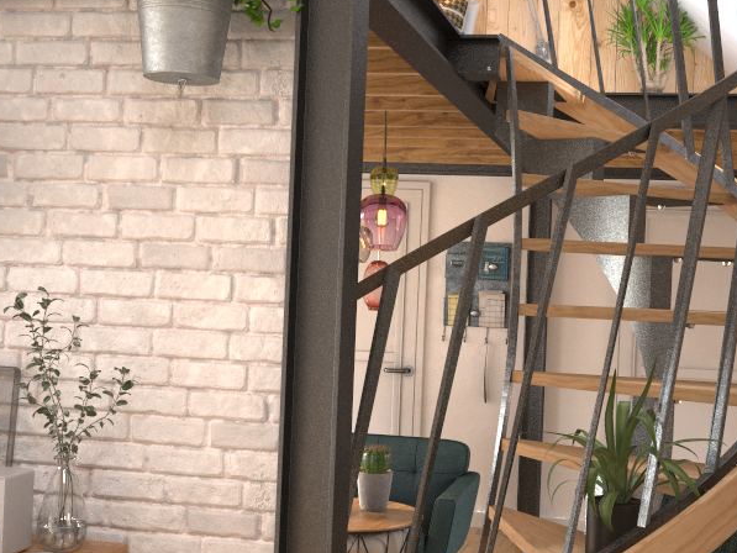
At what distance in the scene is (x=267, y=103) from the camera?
2.67 meters

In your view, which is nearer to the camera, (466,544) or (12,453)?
(12,453)

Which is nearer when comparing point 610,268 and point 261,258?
point 261,258

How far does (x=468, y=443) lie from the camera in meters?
7.31

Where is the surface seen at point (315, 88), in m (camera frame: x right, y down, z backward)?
(-0.12, -0.44, -2.60)

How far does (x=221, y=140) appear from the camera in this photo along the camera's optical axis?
2.70 metres

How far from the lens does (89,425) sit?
9.12 ft

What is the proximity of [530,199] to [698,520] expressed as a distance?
923 millimetres

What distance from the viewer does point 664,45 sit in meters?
6.47

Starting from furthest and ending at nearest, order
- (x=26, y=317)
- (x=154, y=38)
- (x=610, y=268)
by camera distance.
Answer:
(x=610, y=268) → (x=26, y=317) → (x=154, y=38)

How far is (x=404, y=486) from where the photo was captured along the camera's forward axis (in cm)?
590

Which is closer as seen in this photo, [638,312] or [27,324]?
[27,324]

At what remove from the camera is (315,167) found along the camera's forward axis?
2.60 meters

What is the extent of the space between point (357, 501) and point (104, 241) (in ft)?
8.50

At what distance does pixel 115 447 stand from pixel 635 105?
296 cm

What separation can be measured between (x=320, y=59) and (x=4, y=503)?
1.24 metres

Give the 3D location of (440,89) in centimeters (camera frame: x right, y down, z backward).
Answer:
(27, -70, -408)

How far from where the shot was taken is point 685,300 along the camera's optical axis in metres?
2.79

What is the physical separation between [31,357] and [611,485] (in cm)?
155

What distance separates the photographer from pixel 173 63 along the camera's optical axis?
2.46m

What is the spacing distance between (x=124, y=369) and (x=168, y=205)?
41cm

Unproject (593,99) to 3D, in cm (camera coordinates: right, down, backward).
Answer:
(97, -77, -466)

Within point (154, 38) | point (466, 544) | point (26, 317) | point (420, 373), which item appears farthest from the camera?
point (420, 373)
